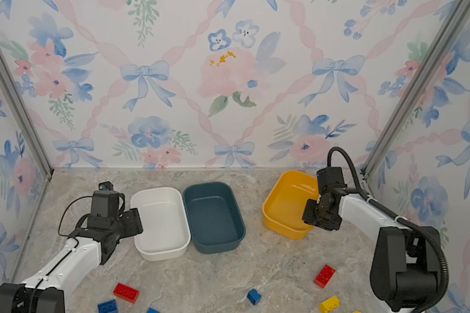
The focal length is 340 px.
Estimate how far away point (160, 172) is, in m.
1.235
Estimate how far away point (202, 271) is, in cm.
97.6
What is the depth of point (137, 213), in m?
0.862
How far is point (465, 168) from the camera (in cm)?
83.0
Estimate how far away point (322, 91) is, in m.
1.028
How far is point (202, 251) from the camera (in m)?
1.007
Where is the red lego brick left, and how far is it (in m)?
(125, 292), 0.911 m
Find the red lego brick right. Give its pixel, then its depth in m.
(324, 277), 0.943 m
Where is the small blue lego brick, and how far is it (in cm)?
(254, 297), 89.6 cm
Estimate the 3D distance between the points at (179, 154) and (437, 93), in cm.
79.2
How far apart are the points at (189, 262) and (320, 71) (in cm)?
67.8
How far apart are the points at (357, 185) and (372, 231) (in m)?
0.143
